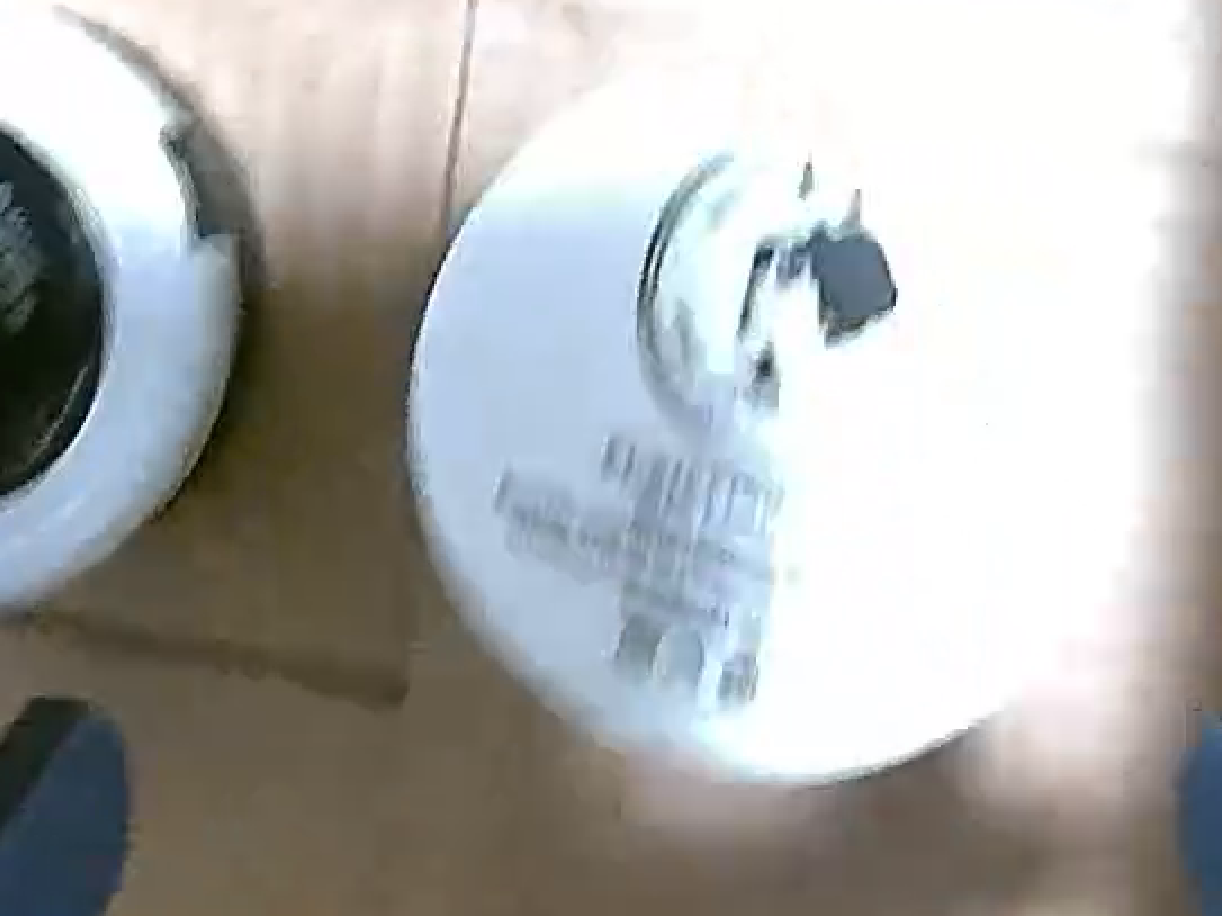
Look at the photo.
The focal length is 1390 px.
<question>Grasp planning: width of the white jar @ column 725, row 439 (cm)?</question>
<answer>Somewhere near 5.2 centimetres.</answer>
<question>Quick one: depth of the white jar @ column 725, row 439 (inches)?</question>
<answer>The white jar @ column 725, row 439 sits about 4.9 inches away.</answer>
